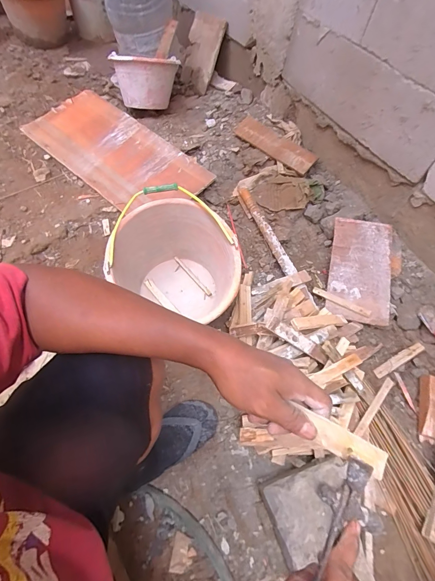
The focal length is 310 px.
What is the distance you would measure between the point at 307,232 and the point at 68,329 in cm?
91.2

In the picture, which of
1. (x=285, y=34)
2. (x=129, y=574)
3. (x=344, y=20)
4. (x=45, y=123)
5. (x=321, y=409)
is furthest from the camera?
(x=45, y=123)

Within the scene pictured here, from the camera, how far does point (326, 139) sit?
1.074 m

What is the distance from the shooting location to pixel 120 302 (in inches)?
12.91

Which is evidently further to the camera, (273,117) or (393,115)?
(273,117)

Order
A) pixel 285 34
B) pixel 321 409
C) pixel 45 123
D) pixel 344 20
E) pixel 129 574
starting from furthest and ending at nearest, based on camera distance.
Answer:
pixel 45 123 > pixel 285 34 > pixel 344 20 > pixel 129 574 > pixel 321 409

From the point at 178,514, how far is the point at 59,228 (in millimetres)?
810

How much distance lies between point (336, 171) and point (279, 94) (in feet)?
1.272

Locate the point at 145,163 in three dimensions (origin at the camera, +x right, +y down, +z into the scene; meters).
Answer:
(-0.250, -0.442, 1.051)

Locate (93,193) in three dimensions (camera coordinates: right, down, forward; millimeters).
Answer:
(-418, -326, 1011)

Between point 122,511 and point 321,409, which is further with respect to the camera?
point 122,511

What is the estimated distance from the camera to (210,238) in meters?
0.809

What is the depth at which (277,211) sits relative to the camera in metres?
1.053

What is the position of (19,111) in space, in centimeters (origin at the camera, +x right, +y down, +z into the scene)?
(-81.3, -73.8, 119.7)

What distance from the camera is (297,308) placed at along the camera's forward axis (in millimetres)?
822

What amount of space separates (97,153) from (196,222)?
0.567 meters

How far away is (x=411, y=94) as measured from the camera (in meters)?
0.771

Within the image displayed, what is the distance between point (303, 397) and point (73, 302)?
0.243 metres

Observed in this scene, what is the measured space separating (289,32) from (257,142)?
0.353m

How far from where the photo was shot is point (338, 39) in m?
0.864

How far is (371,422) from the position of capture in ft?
2.503

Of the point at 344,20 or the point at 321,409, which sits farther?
the point at 344,20

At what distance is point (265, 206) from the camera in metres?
1.059
